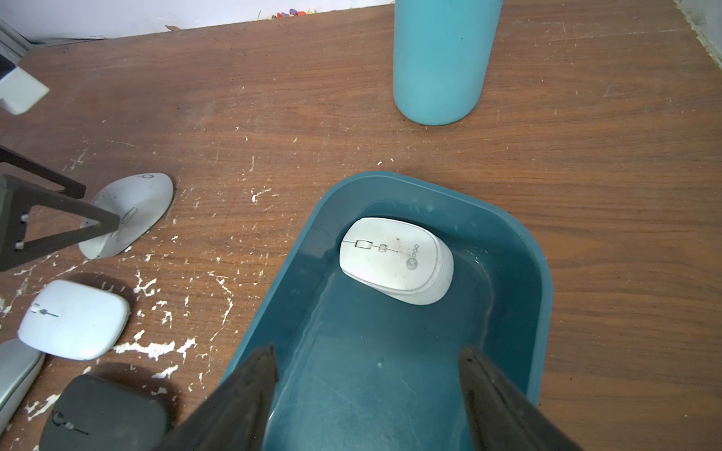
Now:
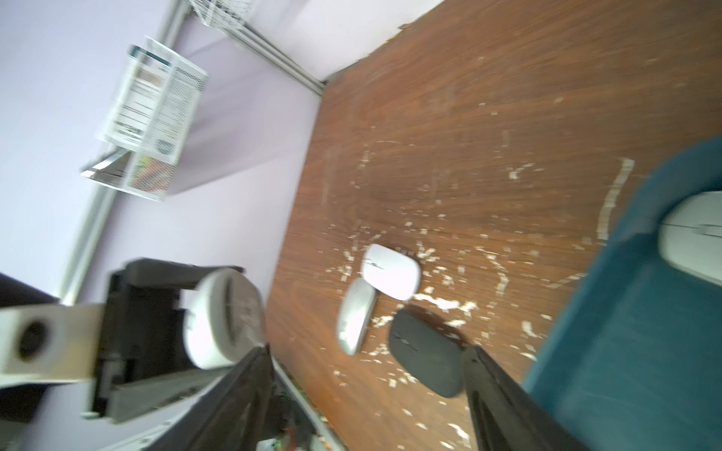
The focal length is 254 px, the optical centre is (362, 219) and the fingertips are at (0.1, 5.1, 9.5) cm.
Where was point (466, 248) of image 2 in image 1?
[196, 275]
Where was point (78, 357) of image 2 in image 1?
out of view
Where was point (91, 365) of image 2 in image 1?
out of view
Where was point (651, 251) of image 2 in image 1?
[334, 263]
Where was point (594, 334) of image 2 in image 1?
[295, 343]
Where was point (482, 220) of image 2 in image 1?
[218, 242]
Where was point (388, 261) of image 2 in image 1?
[76, 304]
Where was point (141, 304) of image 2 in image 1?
out of view
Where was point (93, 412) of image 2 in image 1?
out of view
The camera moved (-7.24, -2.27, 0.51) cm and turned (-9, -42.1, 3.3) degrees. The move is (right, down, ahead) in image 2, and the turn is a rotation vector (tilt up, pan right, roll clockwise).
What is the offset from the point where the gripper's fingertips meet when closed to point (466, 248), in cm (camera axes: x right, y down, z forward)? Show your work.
Same point in image 1: (196, 275)
Lens distortion: small
Corrected for the turn = (196, 275) rotated by (9, 42.1, -3.3) degrees = (405, 230)
Parallax in x = 405 - 466 = -61 px
Pixels from centre = 405 - 362 = 43 px
Depth = (focal length * move right - pixels from centre * move ahead) / parallax = (254 * (-7.24) - 43 * 0.51) / (-61) = (-1838.96 - 21.93) / (-61) = -1860.89 / (-61) = 30.5 cm
Right of the camera ≈ 12.5 cm
Down from the camera ≈ 3.3 cm
Offset = (right, down, depth) - fingertips = (12.5, 3.3, 30.5) - (0.1, 5.1, 9.5) = (12.4, -1.8, 21.0) cm
Between the fingers? no
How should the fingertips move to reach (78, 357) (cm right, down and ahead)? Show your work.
Same point in image 1: out of view, so can't triangulate
Depth by eye ≈ 18.0 cm
Right of the camera ≈ -20.2 cm
Down from the camera ≈ 9.2 cm
Offset = (right, down, depth) - fingertips = (-20.2, 9.2, 18.0) - (0.1, 5.1, 9.5) = (-20.3, 4.1, 8.5) cm
Between the fingers? no
